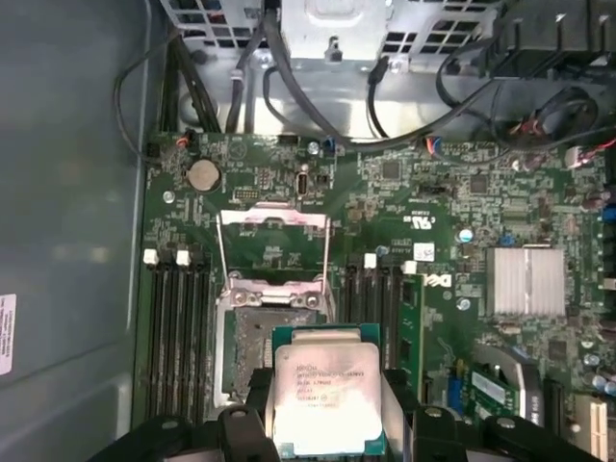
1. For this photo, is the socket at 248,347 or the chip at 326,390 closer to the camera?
The chip, I think.
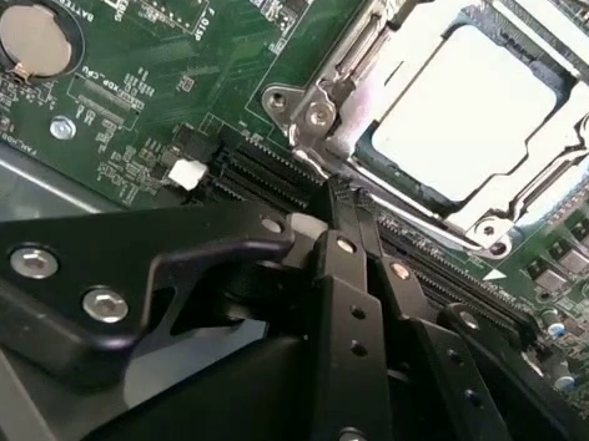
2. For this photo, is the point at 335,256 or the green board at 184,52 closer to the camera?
The point at 335,256, I think.
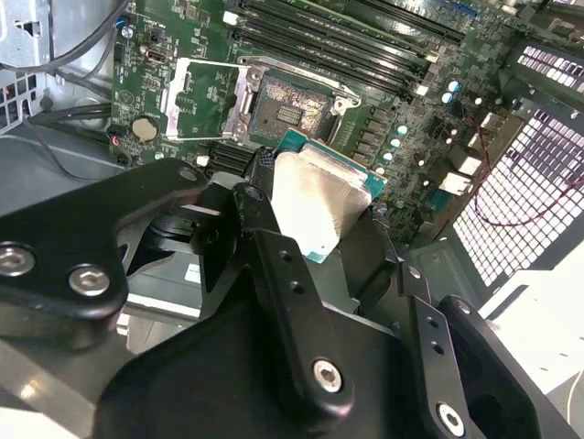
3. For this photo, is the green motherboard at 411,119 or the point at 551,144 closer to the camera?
The point at 551,144, I think.
